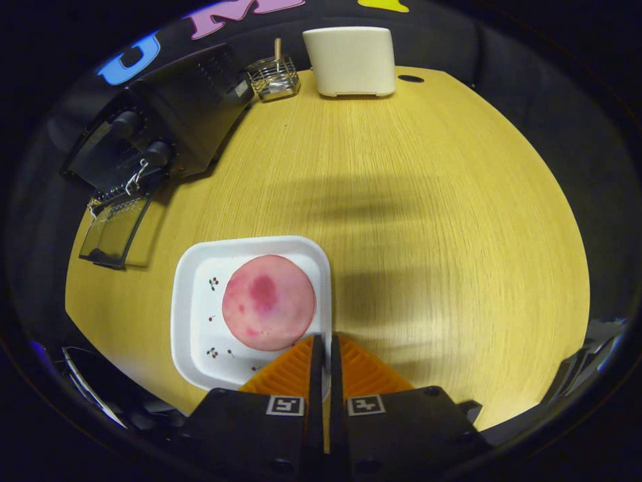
Input: Give an estimate of the distance between the point at <357, 325> and the point at <287, 310>. (Unit: centimetres)
Output: around 5.6 centimetres
Input: how far away is the point at <427, 304> from the camera in this shot
(Unit: centimetres)
Output: around 14.5 centimetres
Input: What's the distance from my viewpoint to the point at <287, 310> (centimetres)?
Output: around 16.1 centimetres
Input: How much distance separates the camera from the point at <164, 323> (centimetres)?
Output: around 19.1 centimetres
Input: Would you say the point at <358, 245> is behind the point at <357, 325>, depth-wise, from the camera's view? Return a boolean.
Output: true
Input: So how far away from us is the point at <220, 183> in this picture (centimetres)?
Output: around 24.7 centimetres
Input: What distance separates the point at <379, 125> from the camera (centimetres)?
Output: around 23.1 centimetres
Input: Estimate how far the point at <358, 245> lies from the point at <220, 183> in the physical scene. (Unit: centimetres)
Output: around 19.4 centimetres
